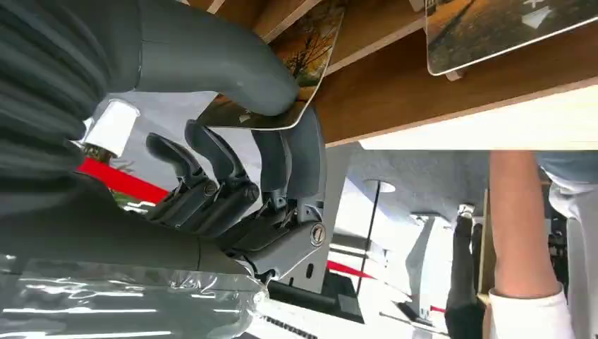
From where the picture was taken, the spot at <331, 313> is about 872 mm away.
